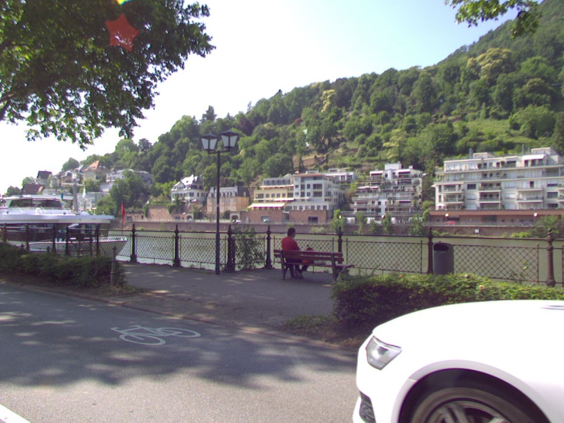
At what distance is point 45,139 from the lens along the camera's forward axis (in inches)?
1090

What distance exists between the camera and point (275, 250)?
12.4m

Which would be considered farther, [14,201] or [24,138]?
[14,201]

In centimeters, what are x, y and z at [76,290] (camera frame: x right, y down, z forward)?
(-449, 167, 1038)

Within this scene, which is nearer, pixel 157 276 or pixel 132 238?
pixel 157 276

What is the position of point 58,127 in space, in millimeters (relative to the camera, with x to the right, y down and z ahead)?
(-13161, -4823, 27927)

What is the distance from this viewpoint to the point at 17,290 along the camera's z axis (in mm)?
10916

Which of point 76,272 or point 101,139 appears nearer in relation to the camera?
point 76,272

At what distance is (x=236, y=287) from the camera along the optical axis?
431 inches

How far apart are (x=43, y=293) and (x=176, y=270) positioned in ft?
14.7

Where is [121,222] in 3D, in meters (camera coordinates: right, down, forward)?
(-13.54, 0.85, 40.20)

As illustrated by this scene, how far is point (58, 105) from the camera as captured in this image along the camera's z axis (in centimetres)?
2731

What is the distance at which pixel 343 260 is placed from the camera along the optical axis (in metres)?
11.3

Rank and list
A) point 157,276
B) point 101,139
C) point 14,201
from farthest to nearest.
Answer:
point 14,201, point 101,139, point 157,276

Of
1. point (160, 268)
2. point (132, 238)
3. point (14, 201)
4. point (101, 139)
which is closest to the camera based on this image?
point (160, 268)

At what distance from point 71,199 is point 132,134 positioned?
28.7m

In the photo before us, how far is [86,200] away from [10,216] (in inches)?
280

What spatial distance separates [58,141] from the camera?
28.0m

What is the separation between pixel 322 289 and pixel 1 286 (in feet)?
26.4

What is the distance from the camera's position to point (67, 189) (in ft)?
146

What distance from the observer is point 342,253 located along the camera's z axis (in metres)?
11.2

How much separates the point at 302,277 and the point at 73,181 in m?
38.5

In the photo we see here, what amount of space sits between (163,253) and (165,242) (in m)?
0.42
